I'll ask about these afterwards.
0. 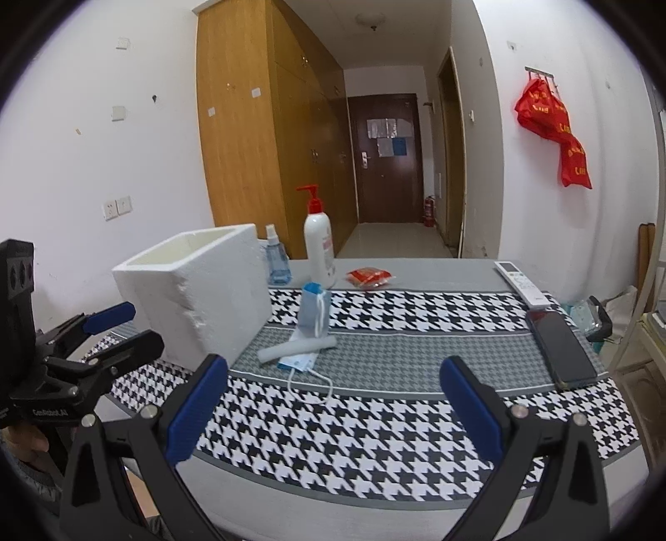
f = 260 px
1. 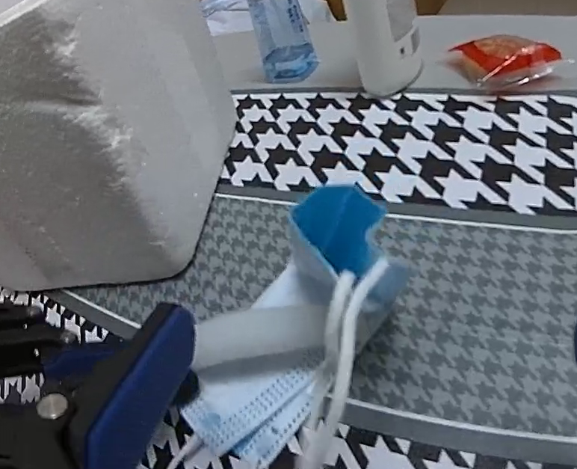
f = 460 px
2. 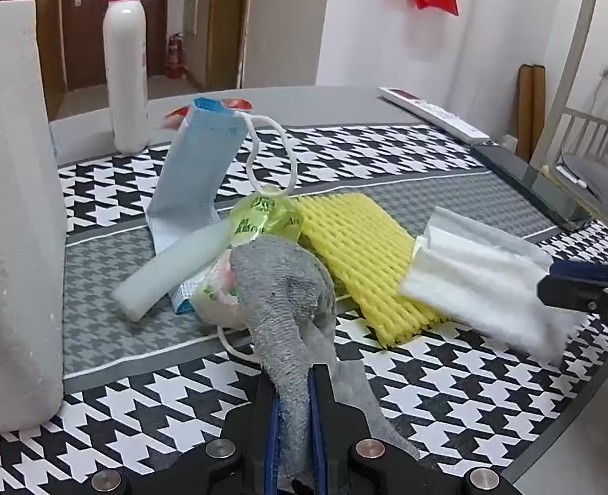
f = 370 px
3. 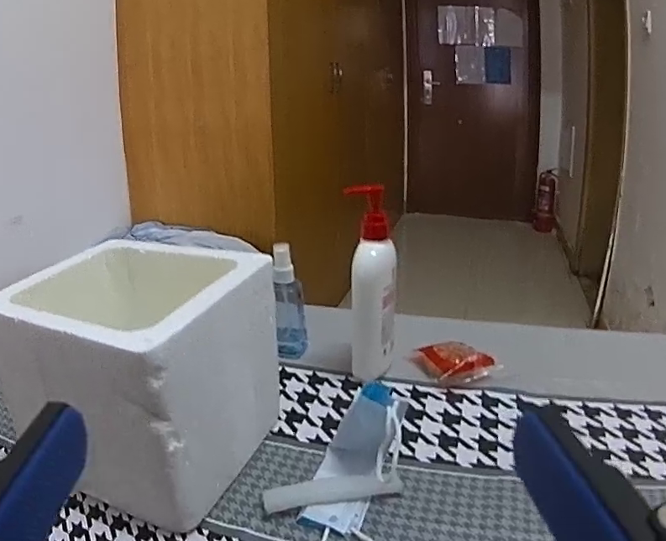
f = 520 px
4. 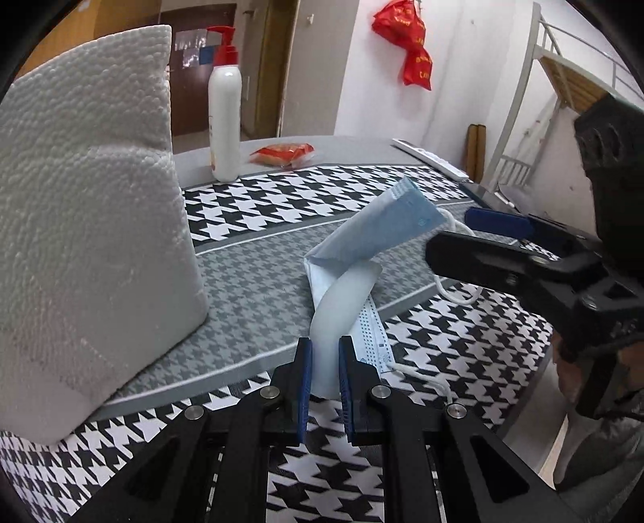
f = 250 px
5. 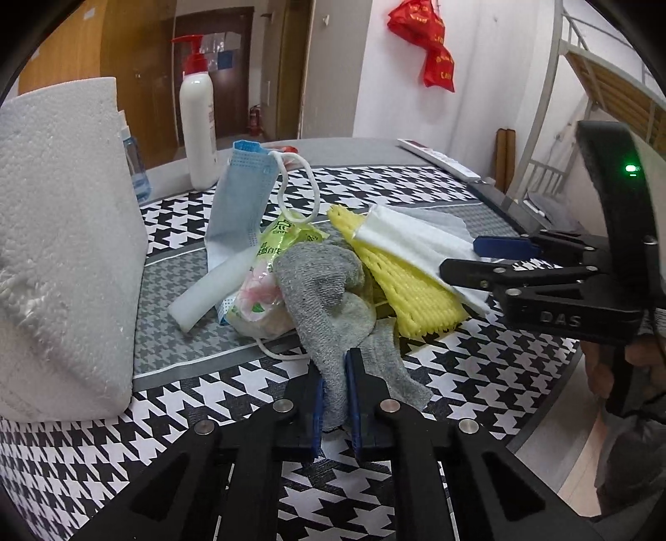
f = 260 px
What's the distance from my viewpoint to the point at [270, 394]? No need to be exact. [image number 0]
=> The z-distance from the camera to the point at [270, 394] is 277 mm.
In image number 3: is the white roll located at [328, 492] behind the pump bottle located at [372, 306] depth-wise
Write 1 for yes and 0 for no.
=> 0
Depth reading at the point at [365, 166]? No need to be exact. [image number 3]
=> The point at [365, 166] appears at a camera distance of 2771 mm.
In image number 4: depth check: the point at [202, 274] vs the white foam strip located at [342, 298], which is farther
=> Looking at the point at [202, 274] and the white foam strip located at [342, 298], the one further back is the point at [202, 274].
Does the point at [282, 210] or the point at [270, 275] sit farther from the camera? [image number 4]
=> Of the two, the point at [282, 210] and the point at [270, 275], the farther is the point at [282, 210].
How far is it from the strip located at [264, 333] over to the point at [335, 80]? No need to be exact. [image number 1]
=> In the real scene, the strip located at [264, 333] and the point at [335, 80] are separated by 260 mm, point to point.
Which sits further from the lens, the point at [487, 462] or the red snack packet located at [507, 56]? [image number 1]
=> Of the red snack packet located at [507, 56] and the point at [487, 462], the one sitting further away is the red snack packet located at [507, 56].
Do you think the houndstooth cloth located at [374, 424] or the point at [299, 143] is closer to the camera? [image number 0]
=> Depth-wise, of the houndstooth cloth located at [374, 424] and the point at [299, 143], the nearer is the houndstooth cloth located at [374, 424].
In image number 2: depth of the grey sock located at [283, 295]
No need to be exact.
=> From where the picture was taken, the grey sock located at [283, 295] is about 119 mm away.
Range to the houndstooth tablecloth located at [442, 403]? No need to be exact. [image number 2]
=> From where the picture was taken, the houndstooth tablecloth located at [442, 403] is about 161 mm away.
